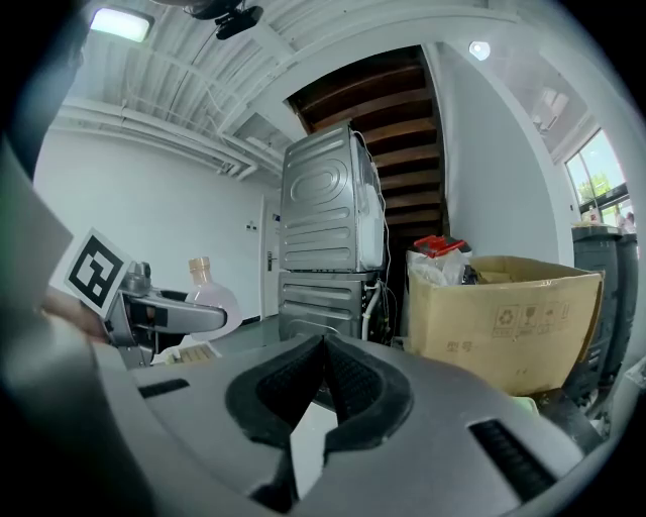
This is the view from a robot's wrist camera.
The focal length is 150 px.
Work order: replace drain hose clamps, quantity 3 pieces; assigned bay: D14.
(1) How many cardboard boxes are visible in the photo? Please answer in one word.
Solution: One
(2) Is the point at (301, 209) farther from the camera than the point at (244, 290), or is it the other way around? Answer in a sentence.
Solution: The point at (244, 290) is further away.
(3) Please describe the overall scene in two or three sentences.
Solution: The photo shows a white-walled indoor space viewed through a wide-angle lens, with a grey gripper and its black fingers in the foreground. Two metal appliances are stacked near the centre, in front of a dark area with wooden slats. An open cardboard box stands to the right, and a black-and-white square marker and a pale bottle appear to the left.
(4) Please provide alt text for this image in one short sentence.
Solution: A wide-angle view over a gripper shows stacked metal appliances and an open cardboard box in a white room.
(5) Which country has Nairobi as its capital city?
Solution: Kenya
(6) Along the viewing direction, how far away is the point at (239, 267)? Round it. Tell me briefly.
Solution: 7 feet or so.
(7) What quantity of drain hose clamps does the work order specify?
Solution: The work order specifies 3 pieces.
